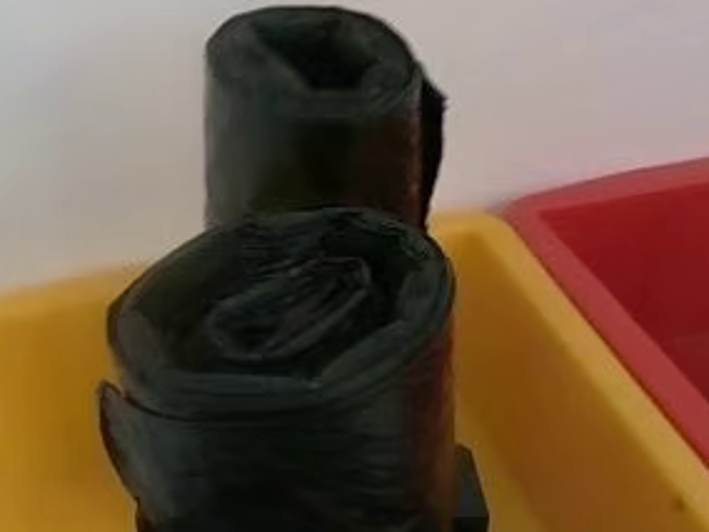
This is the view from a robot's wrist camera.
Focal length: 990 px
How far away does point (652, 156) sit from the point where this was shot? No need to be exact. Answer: 35 centimeters
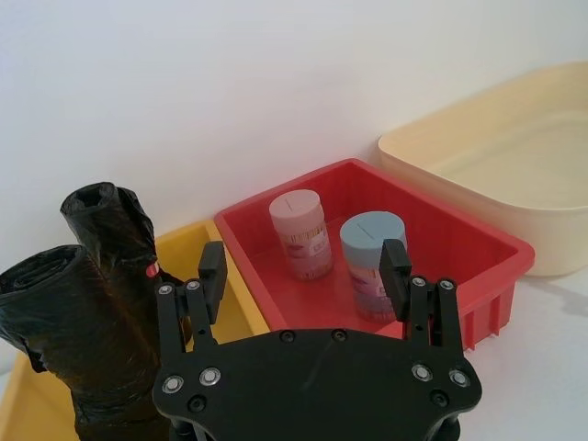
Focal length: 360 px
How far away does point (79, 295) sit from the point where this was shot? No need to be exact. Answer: 19 centimeters
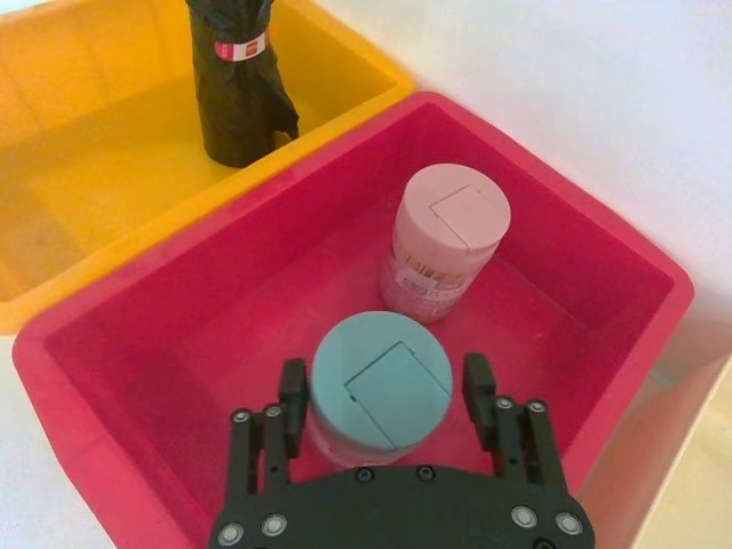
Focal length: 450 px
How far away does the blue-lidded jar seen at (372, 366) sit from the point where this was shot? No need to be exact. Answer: 16 centimeters
